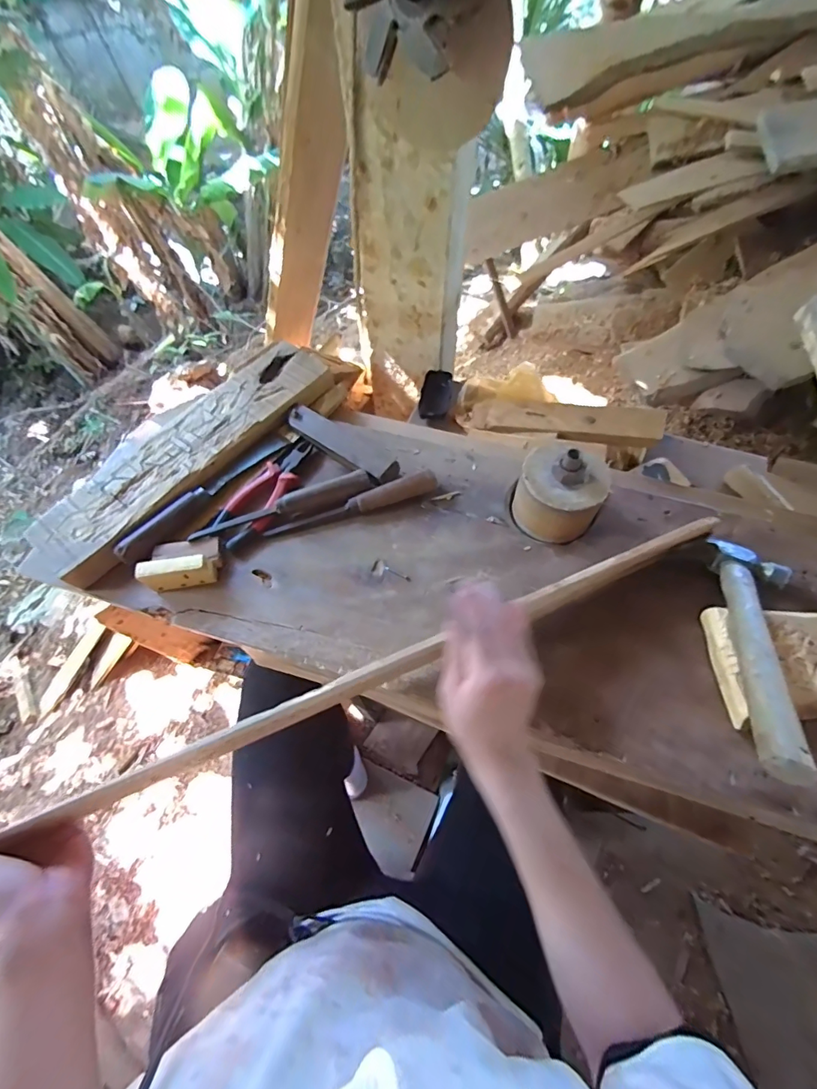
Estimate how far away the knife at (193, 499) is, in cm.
60.0
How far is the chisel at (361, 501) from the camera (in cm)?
58.3
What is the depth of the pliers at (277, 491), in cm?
61.1
